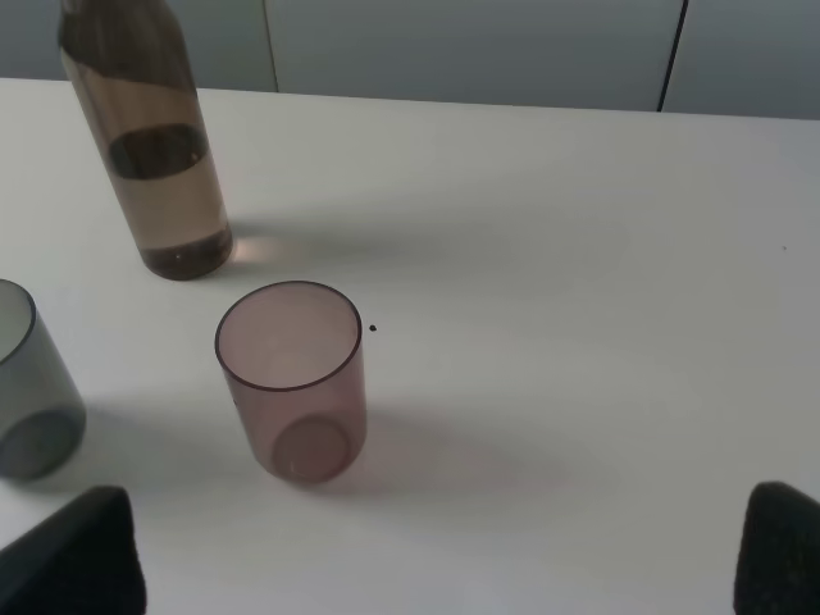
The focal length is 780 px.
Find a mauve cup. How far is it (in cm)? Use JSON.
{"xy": [288, 340], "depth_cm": 39.8}
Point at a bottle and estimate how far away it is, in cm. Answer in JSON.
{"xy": [123, 51], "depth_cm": 41.2}
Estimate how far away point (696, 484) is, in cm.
41.3
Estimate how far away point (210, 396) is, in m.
0.452
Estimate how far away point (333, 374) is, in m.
0.345
